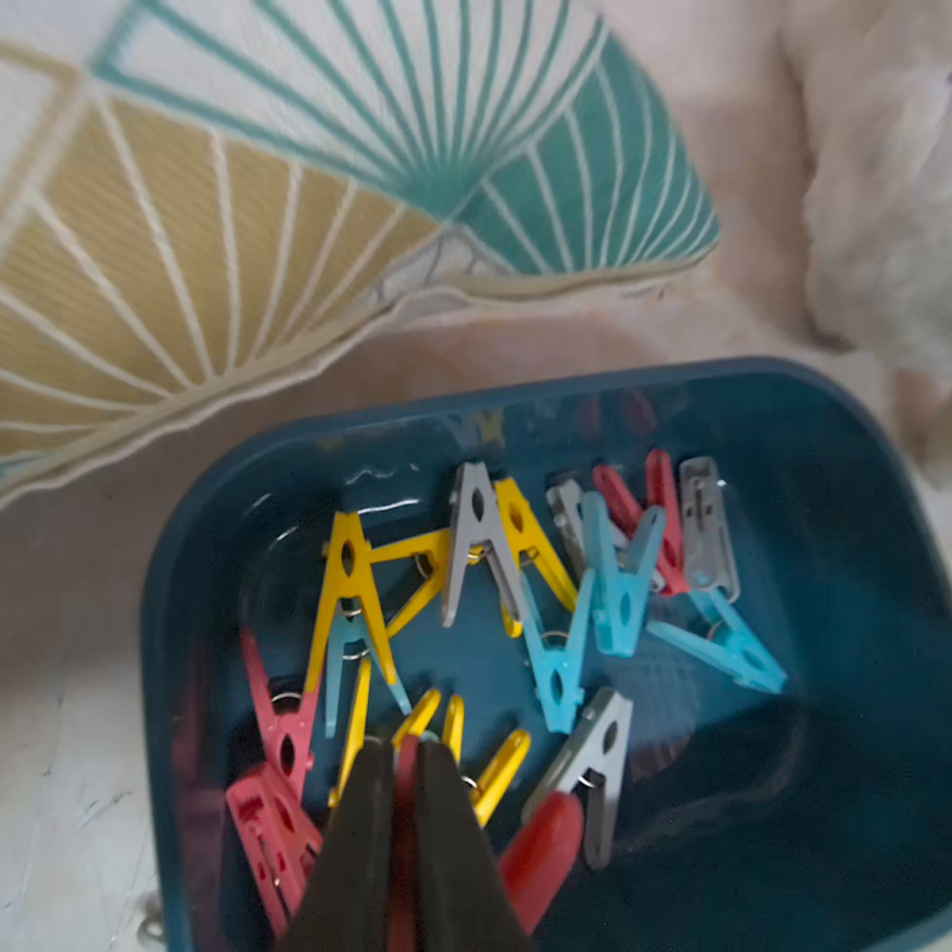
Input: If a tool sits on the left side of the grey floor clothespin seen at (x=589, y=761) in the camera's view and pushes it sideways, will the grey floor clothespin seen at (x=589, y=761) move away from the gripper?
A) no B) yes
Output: B) yes
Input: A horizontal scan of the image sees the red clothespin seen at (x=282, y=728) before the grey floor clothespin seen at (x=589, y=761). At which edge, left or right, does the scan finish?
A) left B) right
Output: B) right
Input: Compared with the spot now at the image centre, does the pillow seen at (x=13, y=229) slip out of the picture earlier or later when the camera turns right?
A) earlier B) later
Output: A) earlier
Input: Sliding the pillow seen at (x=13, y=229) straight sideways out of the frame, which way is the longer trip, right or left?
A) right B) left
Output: A) right
